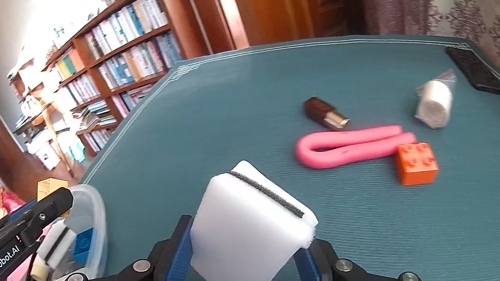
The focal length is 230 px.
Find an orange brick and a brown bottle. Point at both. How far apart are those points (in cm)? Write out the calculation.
Orange brick: at (417, 163), depth ≈ 15.3 cm
Brown bottle: at (324, 111), depth ≈ 23.8 cm
Offset across the image ≈ 7.9 cm
Depth offset = 23.8 - 15.3 = 8.5 cm
Distance = √(offset across the image² + depth offset²) = √(7.9² + 8.5²) = 11.6 cm
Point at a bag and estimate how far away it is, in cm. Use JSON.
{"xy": [432, 102], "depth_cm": 17.3}
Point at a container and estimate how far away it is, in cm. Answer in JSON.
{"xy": [95, 222], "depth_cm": 20.3}
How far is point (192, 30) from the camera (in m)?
1.074
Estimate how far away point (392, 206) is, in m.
0.156
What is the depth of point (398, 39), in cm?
35.9
